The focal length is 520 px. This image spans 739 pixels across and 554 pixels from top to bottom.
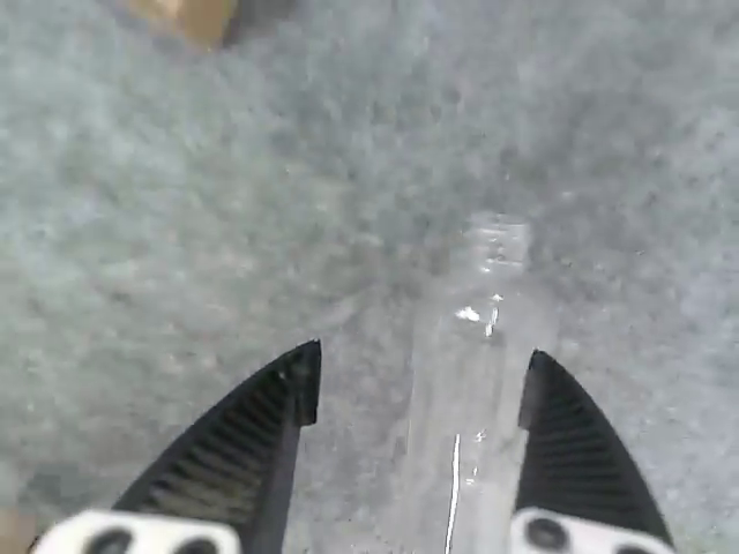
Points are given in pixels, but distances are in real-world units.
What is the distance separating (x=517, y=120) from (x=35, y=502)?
0.684 feet

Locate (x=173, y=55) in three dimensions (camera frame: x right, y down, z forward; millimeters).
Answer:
(-59, -63, 149)

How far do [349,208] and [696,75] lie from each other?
124 mm

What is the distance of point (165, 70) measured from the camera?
5.90 inches

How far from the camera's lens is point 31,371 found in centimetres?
16.7

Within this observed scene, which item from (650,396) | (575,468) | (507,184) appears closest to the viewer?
(575,468)

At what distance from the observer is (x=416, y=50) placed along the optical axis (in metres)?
0.159

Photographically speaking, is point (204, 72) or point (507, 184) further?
point (507, 184)

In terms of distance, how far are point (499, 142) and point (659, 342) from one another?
0.329ft

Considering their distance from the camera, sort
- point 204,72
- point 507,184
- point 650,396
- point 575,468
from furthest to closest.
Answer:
point 650,396, point 507,184, point 204,72, point 575,468

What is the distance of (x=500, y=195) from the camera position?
175mm

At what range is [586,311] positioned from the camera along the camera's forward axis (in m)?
0.191

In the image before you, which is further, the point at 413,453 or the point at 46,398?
the point at 413,453

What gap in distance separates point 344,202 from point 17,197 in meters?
0.096

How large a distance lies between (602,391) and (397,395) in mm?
80

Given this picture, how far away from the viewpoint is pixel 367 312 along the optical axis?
17.9cm

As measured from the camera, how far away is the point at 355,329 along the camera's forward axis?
18.0cm

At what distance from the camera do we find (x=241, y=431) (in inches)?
3.86

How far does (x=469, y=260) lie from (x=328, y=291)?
50mm

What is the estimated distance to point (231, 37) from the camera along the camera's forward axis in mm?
150

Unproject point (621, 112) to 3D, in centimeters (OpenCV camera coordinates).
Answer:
(8.0, -5.5, 17.3)

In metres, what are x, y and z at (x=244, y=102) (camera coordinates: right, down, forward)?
(-0.040, -0.052, 0.155)
